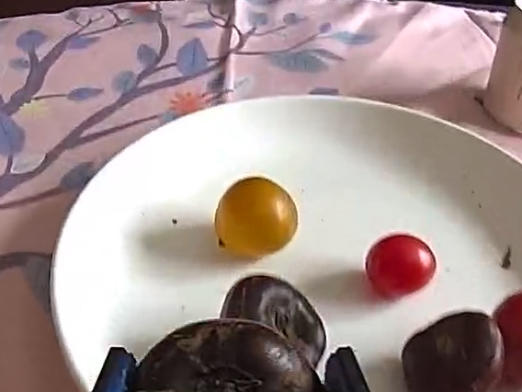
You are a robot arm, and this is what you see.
Q: The yellow-orange tomato at (255, 215) stays put; if you carried the small cherry tomato at (400, 266) there, would you move it right or left across the image?
A) left
B) right
A: A) left
Q: Is the 20 mm finger gap wide enough to fit the yellow-orange tomato at (255, 215)?
A) No
B) Yes
A: A) No
